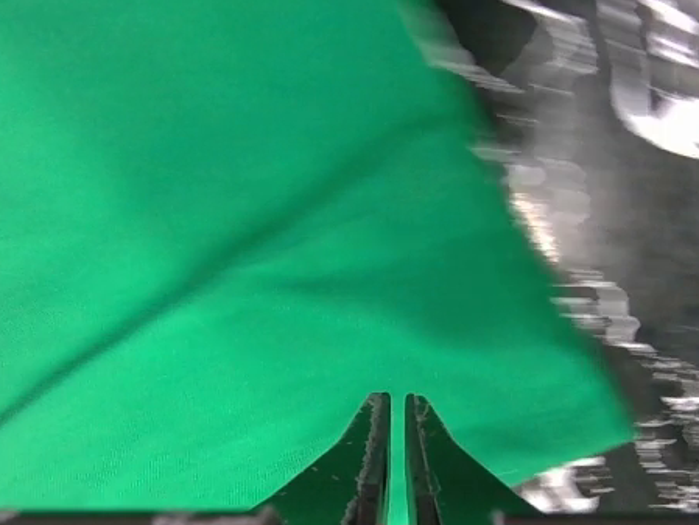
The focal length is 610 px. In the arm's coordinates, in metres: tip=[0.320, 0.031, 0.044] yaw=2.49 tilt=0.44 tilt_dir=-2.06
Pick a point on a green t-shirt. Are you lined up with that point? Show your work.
Green t-shirt: at (204, 215)
Where the gripper would land: (406, 345)
Error right in the image: about -0.055 m
Error up in the image: about 0.039 m
Image right, in the arm's axes = (cos(yaw), sin(yaw)) = (cos(2.49), sin(2.49)) = (-0.795, 0.606)
Image up, in the arm's axes = (-sin(yaw), cos(yaw)) = (-0.606, -0.795)
Move = error right * image right + error up * image up = -0.055 * (-0.795, 0.606) + 0.039 * (-0.606, -0.795) = (0.020, -0.064) m
New position = tip + move = (0.320, 0.031) + (0.020, -0.064) = (0.340, -0.033) m
Length of the move = sqrt(0.020^2 + (-0.064)^2) = 0.067 m
Lined up (within 0.02 m)? 0.067 >= 0.02, so no
